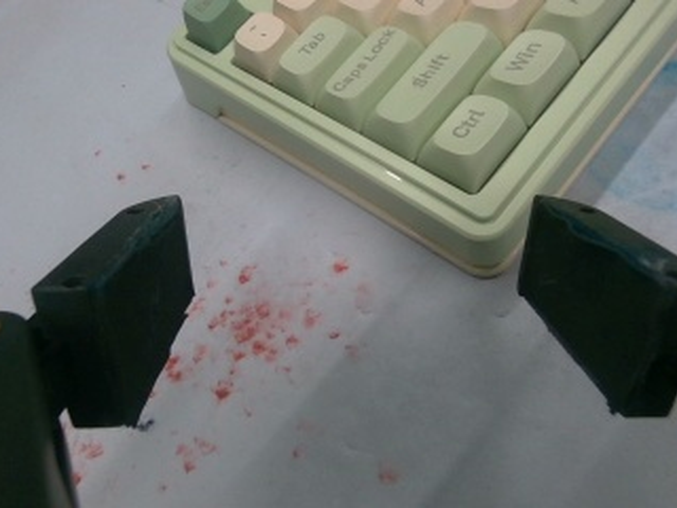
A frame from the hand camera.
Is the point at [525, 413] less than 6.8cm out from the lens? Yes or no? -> No.
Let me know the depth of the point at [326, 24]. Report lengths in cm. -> 13.9cm.
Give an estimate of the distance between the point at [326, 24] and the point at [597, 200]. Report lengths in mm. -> 93mm.
